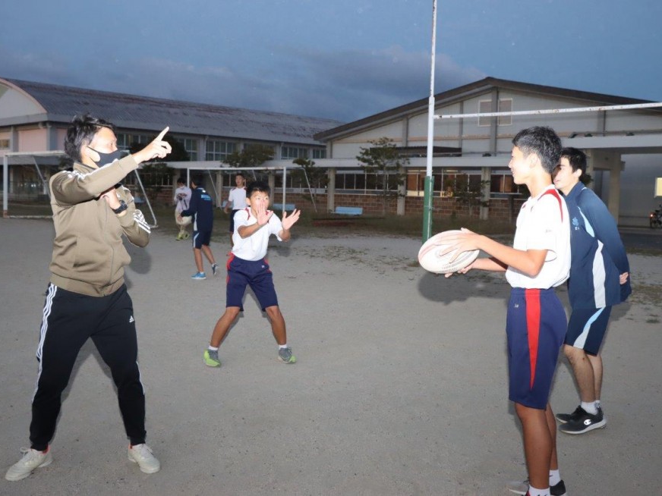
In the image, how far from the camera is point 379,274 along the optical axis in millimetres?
11376

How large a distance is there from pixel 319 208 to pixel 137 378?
3436 cm

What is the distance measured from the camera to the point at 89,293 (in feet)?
10.8

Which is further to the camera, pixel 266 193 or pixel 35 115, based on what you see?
pixel 35 115

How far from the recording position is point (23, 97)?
46657 millimetres

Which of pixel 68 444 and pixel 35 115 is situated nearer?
pixel 68 444

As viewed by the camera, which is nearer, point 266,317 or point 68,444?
point 68,444

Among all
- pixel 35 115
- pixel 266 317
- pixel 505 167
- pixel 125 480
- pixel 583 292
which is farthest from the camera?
pixel 35 115

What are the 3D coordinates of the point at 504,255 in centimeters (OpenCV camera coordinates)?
(78, 4, 277)

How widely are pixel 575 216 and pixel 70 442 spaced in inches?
138

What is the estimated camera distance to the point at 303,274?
11163 millimetres

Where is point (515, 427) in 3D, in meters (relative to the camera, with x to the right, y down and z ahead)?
(1.27, 1.24, 4.27)

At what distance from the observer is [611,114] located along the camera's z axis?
29.3m

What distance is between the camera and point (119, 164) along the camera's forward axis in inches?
116

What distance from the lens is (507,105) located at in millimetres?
32730

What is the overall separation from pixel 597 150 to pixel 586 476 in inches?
1033

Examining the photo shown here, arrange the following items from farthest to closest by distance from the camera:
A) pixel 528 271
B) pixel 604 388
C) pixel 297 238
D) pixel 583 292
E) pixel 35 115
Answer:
pixel 35 115
pixel 297 238
pixel 604 388
pixel 583 292
pixel 528 271

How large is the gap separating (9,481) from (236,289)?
8.21 feet

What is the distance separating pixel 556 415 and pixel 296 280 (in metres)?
6.51

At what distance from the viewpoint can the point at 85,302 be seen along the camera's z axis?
3.29 metres

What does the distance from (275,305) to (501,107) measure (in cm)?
3012

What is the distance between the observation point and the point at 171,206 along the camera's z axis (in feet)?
134

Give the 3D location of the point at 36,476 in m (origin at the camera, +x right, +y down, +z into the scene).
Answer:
(-1.62, 1.26, 3.40)
